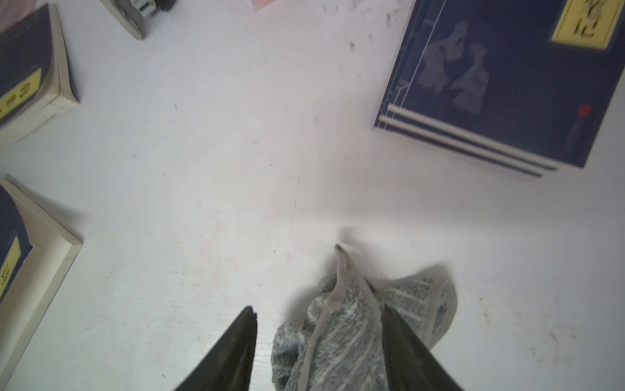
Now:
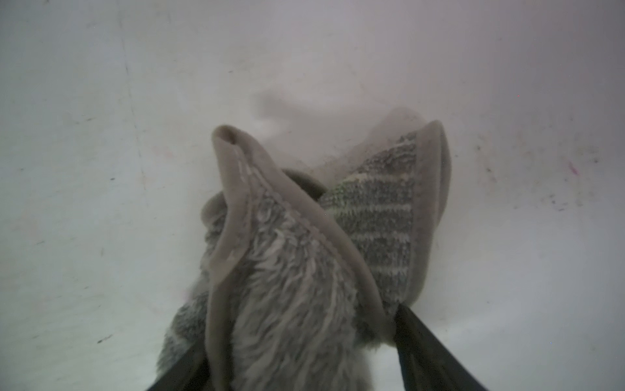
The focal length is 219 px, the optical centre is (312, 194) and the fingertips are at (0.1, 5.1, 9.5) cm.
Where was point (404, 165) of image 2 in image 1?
[421, 295]
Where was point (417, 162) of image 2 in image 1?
[427, 297]
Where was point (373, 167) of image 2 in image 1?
[405, 289]
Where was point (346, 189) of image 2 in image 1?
[387, 294]
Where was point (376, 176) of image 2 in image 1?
[405, 294]
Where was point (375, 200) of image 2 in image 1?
[403, 307]
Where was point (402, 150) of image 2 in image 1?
[422, 286]
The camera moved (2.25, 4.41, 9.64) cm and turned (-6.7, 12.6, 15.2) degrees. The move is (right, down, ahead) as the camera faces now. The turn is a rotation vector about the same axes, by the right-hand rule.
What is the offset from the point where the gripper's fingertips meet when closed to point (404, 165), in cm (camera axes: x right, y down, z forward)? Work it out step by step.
In image 1: (421, 295)
Lens distortion: small, but non-square pixels can throw off triangulation
Depth by eye ≈ 8.5 cm
Right of the camera = (x - centre x) · depth / focal length = (404 - 312) · 8.5 / 219 = 3.6 cm
Down from the camera = (y - centre y) · depth / focal length = (165 - 194) · 8.5 / 219 = -1.1 cm
From the fingertips = (right, down, depth) - fingertips = (3.6, -1.1, 8.5) - (0.1, 5.1, 9.5) = (3.5, -6.2, -1.0) cm
Between the fingers? no
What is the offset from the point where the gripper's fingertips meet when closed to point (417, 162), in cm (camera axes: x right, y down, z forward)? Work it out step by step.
In image 1: (427, 297)
Lens distortion: small, but non-square pixels can throw off triangulation
Depth by eye ≈ 8.5 cm
Right of the camera = (x - centre x) · depth / focal length = (417 - 312) · 8.5 / 219 = 4.1 cm
Down from the camera = (y - centre y) · depth / focal length = (162 - 194) · 8.5 / 219 = -1.2 cm
From the fingertips = (right, down, depth) - fingertips = (4.1, -1.2, 8.5) - (0.1, 5.1, 9.5) = (4.0, -6.3, -1.0) cm
Between the fingers? no
